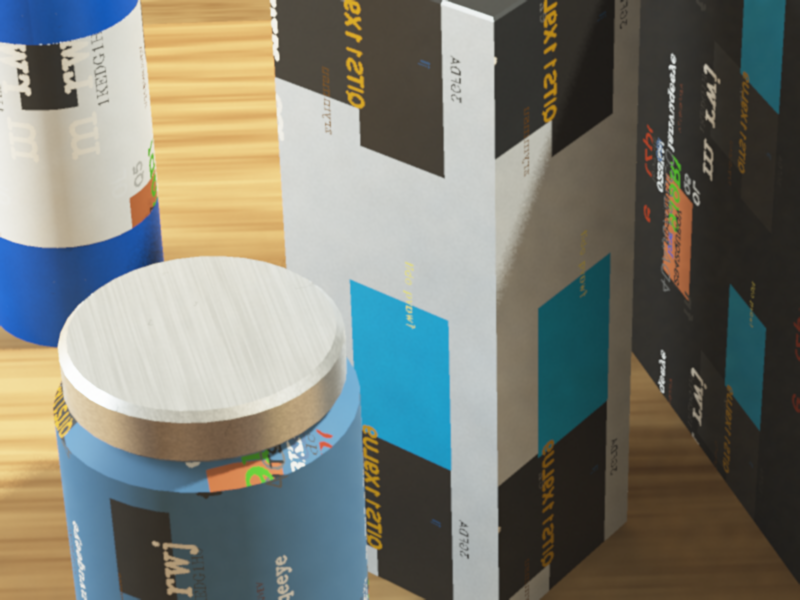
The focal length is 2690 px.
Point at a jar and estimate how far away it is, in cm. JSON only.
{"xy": [211, 438], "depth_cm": 62.4}
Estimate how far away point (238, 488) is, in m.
0.629
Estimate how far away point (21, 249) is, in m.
0.883
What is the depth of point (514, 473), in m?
0.749
